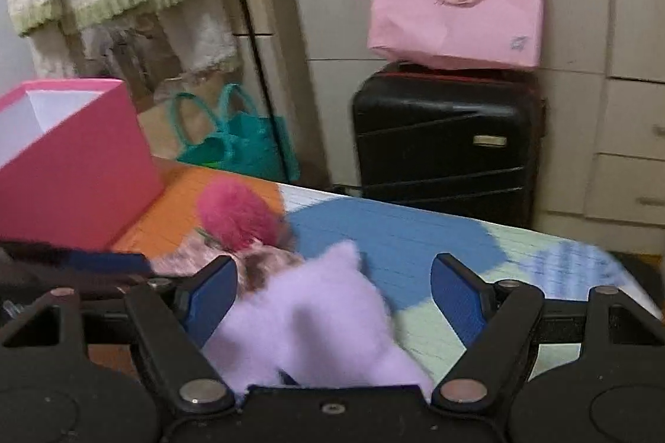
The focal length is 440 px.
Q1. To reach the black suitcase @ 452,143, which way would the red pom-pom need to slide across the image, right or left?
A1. right

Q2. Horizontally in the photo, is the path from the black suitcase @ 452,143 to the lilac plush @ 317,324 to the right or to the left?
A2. left

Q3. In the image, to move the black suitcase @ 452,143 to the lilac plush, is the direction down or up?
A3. down

